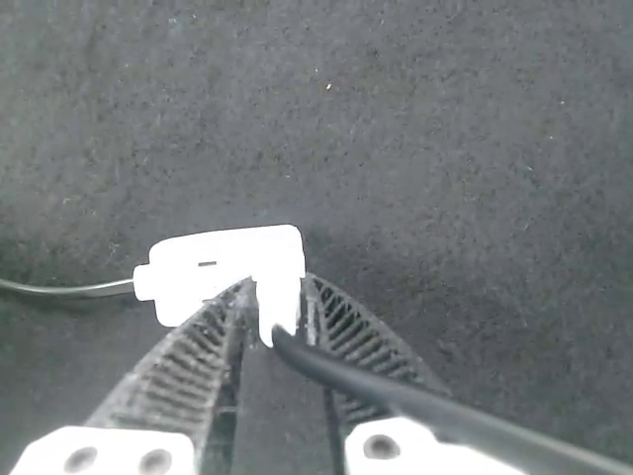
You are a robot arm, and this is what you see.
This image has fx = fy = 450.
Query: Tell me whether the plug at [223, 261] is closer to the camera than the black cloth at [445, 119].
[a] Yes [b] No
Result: a
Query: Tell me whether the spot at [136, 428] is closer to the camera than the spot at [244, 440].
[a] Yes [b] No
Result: a
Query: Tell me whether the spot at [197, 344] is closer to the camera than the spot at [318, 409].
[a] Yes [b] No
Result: a
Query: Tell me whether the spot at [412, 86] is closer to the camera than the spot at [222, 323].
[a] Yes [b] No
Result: b
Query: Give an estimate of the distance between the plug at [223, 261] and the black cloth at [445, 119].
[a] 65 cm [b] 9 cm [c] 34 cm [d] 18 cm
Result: b
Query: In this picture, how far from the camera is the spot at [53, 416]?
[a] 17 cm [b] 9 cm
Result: a
